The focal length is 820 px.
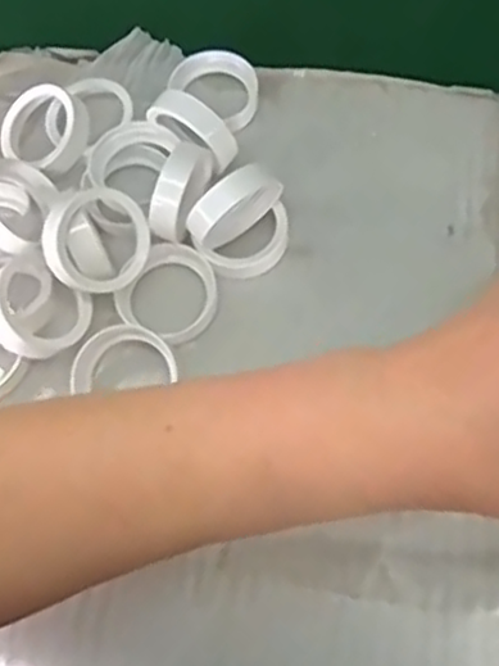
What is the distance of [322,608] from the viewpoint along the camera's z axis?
0.377 m

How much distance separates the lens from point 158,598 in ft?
1.257

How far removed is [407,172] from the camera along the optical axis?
0.457m

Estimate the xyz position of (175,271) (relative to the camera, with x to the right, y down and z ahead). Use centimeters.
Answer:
(-4.1, -3.4, 44.7)

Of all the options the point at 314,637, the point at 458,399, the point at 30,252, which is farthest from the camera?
the point at 30,252

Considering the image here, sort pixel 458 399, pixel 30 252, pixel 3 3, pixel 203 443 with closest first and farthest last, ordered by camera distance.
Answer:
1. pixel 458 399
2. pixel 203 443
3. pixel 30 252
4. pixel 3 3

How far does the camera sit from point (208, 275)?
433 mm

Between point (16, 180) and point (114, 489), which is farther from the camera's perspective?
point (16, 180)

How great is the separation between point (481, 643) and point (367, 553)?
2.32 inches

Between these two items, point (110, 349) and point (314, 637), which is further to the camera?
point (110, 349)

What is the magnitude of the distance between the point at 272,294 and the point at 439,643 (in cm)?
18.4

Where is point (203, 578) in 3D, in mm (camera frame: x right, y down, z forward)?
(-21, 109, 384)

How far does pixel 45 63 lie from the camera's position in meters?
0.503

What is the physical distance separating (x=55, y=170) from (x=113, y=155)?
34 mm

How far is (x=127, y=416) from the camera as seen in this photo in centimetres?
28.4

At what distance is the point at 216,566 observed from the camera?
0.385 metres

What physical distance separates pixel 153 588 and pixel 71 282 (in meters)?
0.148

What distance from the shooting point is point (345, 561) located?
385 millimetres

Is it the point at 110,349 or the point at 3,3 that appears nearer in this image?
the point at 110,349

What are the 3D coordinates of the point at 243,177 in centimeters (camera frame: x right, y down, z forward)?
(-0.3, -7.7, 40.1)

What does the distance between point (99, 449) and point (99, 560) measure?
0.127ft

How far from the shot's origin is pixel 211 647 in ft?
1.238
